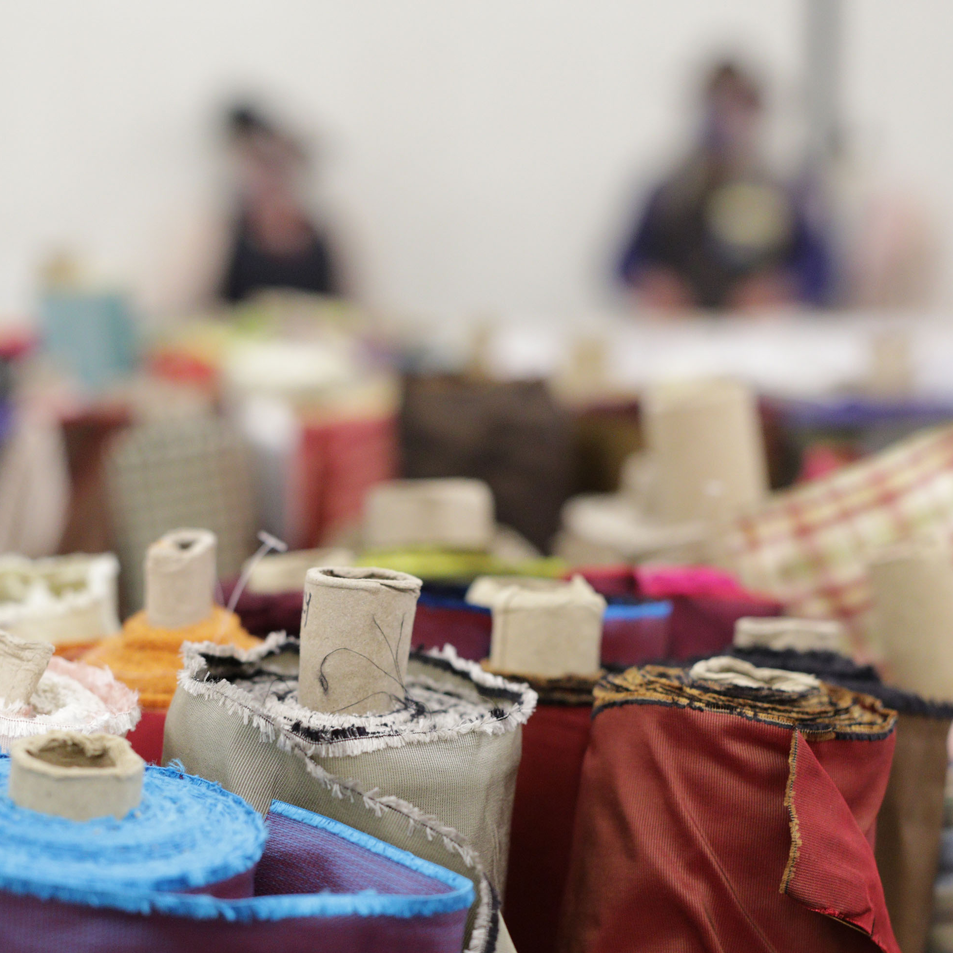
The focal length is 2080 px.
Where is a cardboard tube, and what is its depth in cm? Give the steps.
Position in the image: (925, 623)
Opposite edges: (900, 545), (948, 699)
Span in the image = sqrt((948 - 900)^2 + (699 - 545)^2) = 161 px
Physical span ≈ 9.4 cm
Depth = focal length * physical span / span in the image = 2080 * 9.4 / 161 = 121.4 cm
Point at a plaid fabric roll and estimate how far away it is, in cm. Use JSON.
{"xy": [910, 506], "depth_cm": 131.6}
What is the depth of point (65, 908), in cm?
80.8
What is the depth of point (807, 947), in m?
0.97
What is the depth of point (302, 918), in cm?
82.8
